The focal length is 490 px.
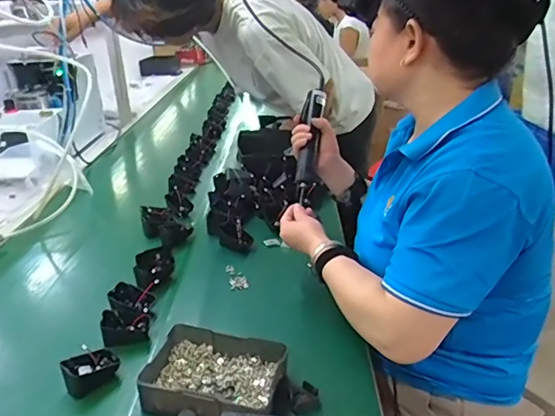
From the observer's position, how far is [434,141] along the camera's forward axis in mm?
673

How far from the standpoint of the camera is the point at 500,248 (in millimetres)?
605

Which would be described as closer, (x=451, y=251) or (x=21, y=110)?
(x=451, y=251)

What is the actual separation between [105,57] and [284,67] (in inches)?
31.30

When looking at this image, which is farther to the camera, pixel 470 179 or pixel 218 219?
pixel 218 219

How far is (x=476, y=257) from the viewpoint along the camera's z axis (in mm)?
602

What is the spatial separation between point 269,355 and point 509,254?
1.088 feet

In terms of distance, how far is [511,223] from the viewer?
59.6 cm

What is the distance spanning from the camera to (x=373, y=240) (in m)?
0.730

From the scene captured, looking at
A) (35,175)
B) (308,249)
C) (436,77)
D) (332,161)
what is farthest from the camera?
(35,175)

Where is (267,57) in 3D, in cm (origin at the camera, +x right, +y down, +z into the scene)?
(-2.8, -40.4, 129.8)

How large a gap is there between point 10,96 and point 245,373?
3.906ft

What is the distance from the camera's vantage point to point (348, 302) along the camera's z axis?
0.685 metres

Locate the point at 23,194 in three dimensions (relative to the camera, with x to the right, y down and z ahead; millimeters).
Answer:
(-637, -35, 1220)

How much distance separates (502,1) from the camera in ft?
2.332

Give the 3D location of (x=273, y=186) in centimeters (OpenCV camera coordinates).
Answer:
(-1.0, -5.0, 114.7)

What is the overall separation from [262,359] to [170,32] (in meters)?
0.827

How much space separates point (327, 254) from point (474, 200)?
0.789ft

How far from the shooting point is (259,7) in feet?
4.198

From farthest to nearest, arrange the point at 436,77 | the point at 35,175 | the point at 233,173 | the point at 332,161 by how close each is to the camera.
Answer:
1. the point at 35,175
2. the point at 233,173
3. the point at 332,161
4. the point at 436,77

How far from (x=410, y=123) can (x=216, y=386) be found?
19.88 inches

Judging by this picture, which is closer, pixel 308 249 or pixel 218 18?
pixel 308 249

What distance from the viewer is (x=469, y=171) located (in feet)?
1.966
